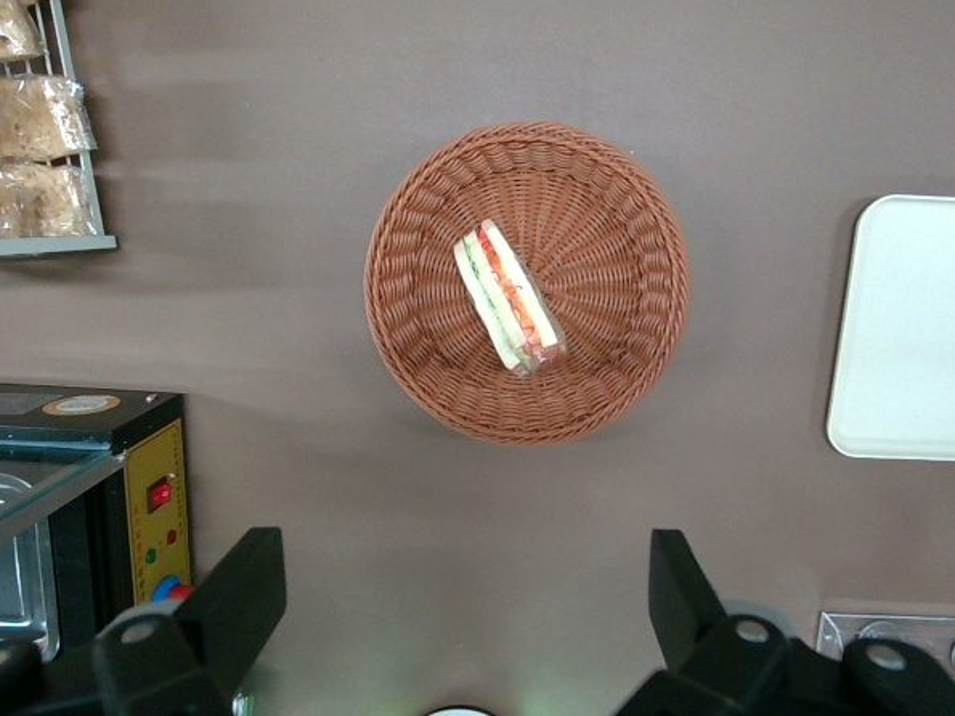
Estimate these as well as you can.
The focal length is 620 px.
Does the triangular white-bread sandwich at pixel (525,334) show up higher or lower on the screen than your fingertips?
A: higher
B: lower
A
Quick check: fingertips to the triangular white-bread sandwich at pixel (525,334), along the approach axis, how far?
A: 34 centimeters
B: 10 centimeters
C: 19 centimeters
A
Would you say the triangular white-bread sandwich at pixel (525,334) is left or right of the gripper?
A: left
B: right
B
